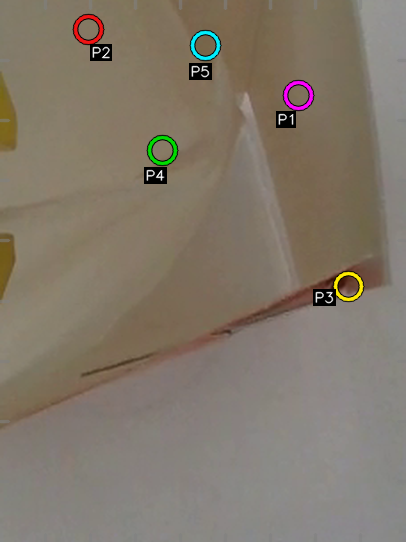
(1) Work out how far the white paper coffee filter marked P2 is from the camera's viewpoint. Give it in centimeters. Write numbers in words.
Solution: Nineteen centimetres
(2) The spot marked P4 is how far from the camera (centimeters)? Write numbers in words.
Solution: Nineteen centimetres
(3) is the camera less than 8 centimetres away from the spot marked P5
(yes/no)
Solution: No
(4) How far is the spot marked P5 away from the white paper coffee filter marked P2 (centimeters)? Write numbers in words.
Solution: Three centimetres
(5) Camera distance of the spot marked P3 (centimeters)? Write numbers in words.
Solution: Nineteen centimetres
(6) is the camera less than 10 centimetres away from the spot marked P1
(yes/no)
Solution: No
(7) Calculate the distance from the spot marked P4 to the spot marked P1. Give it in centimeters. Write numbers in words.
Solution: Four centimetres
